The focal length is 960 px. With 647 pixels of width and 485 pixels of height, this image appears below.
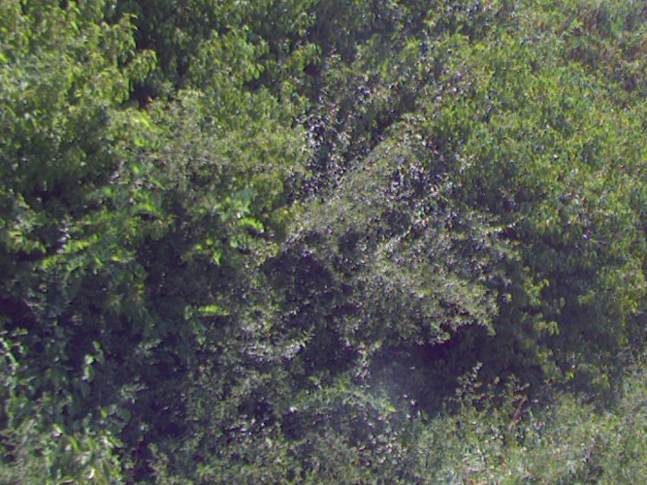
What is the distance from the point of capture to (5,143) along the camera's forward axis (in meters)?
5.37

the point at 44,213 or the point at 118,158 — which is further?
the point at 118,158

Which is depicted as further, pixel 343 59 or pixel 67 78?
pixel 343 59

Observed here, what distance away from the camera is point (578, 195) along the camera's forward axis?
852 centimetres

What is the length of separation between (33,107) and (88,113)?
14.8 inches

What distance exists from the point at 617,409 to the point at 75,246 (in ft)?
18.0

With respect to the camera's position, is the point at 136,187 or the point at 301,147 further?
the point at 301,147

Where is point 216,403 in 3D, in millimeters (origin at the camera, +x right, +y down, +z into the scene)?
(-703, 1028, 6442)

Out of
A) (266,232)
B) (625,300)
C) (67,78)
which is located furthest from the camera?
(625,300)

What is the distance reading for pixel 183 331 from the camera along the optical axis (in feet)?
20.3

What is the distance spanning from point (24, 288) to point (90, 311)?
1.60 feet

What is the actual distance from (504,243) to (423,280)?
1.60 metres

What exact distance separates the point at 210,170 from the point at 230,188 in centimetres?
19

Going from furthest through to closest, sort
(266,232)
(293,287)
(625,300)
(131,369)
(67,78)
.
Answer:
(625,300)
(293,287)
(266,232)
(131,369)
(67,78)

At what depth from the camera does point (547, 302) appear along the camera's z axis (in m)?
8.15

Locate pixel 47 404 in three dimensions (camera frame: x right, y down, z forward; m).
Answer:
(-1.55, 0.88, 5.46)

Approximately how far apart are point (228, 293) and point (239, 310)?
43cm

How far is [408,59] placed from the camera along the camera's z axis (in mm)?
9147

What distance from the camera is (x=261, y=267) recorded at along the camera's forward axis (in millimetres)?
7052

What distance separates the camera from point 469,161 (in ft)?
26.8

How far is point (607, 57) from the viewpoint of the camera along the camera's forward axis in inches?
565

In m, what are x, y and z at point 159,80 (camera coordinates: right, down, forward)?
(-1.13, -1.08, 6.75)

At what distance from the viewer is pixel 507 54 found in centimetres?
1038
